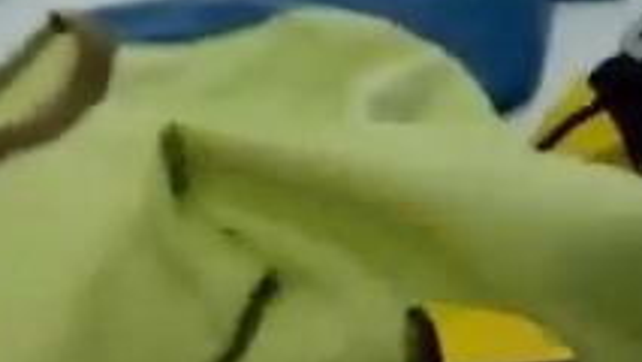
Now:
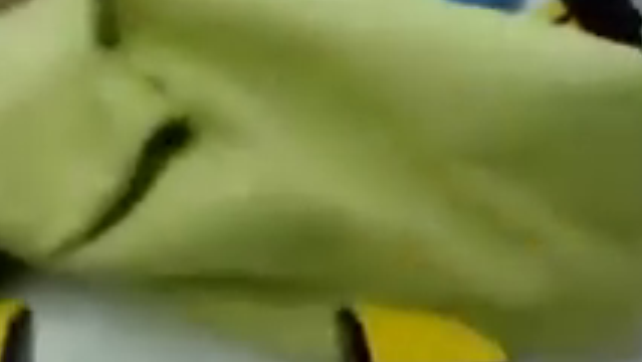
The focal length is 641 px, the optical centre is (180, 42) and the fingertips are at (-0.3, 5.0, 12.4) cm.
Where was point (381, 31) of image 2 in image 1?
[443, 178]
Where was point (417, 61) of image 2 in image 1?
[481, 209]
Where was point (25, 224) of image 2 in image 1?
out of view
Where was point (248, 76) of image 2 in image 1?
[325, 229]
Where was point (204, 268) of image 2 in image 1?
out of view
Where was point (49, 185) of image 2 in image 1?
[149, 350]
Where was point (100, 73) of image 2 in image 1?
[175, 227]
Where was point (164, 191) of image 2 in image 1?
[261, 345]
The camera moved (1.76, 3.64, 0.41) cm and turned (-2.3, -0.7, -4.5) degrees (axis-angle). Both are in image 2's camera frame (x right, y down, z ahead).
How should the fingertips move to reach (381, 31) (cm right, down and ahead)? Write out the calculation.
In image 1: (443, 178)
Lens distortion: too large to triangulate
Estimated depth ~ 13.7 cm
Right of the camera = (x - centre x) * depth / focal length = (381 - 180) * 13.7 / 641 = 4.3 cm
Down from the camera = (y - centre y) * depth / focal length = (31 - 42) * 13.7 / 641 = -0.2 cm
Offset = (right, down, depth) - fingertips = (4.3, -0.2, 13.7) - (-0.3, 5.0, 12.4) = (4.6, -5.2, 1.3) cm
Would closing now pinch that exact spot? no
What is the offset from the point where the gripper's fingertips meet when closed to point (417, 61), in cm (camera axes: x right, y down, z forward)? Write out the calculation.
In image 1: (481, 209)
Lens distortion: too large to triangulate
Estimated depth ~ 13.0 cm
Right of the camera ~ 5.0 cm
Down from the camera ~ 0.4 cm
Offset = (right, down, depth) - fingertips = (5.0, 0.4, 13.0) - (-0.3, 5.0, 12.4) = (5.3, -4.6, 0.6) cm
Would closing now pinch that exact spot? no
